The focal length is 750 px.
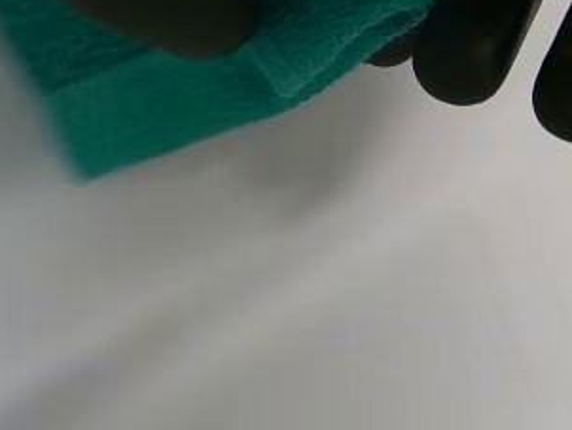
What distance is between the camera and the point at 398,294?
222 millimetres

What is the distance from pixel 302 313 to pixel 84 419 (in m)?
0.06

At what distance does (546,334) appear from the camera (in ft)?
0.83

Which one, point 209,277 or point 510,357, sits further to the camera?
point 510,357

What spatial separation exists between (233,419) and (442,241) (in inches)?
3.21

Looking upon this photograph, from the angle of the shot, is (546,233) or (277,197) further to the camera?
(546,233)

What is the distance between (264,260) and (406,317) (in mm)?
50

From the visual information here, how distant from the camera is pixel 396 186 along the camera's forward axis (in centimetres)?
22.2

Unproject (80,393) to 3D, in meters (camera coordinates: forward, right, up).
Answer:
(0.180, -0.046, -0.040)

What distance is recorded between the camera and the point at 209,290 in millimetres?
194

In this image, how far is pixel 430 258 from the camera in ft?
0.75

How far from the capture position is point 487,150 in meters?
0.24

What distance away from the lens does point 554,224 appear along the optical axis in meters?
0.26

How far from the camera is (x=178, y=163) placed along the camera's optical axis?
191 mm

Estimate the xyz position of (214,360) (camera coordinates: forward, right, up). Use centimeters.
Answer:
(19.6, -1.7, -3.6)

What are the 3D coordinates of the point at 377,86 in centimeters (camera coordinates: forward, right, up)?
(22.1, 2.8, 3.9)

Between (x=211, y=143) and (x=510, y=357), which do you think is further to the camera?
(x=510, y=357)

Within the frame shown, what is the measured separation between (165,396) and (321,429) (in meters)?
0.05

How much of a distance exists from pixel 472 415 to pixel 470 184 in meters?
0.07

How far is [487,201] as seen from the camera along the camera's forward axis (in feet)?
0.79

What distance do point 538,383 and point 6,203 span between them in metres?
0.18
